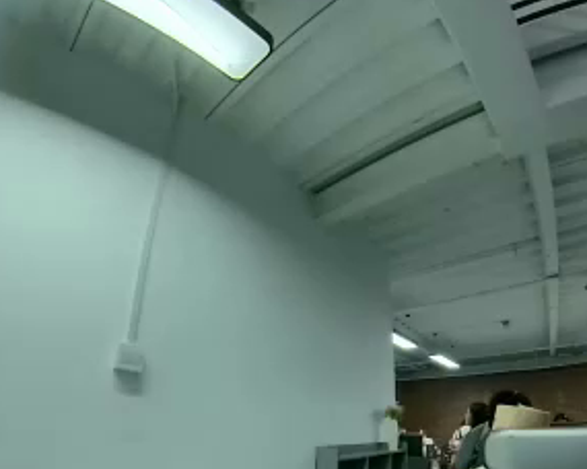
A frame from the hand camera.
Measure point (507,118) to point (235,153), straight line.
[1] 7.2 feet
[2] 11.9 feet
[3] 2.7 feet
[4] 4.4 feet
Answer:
4
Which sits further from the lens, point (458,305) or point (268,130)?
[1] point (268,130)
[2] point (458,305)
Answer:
2
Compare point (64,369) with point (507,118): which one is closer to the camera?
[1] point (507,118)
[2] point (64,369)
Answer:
2
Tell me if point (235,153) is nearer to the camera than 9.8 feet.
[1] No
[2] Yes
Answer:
2
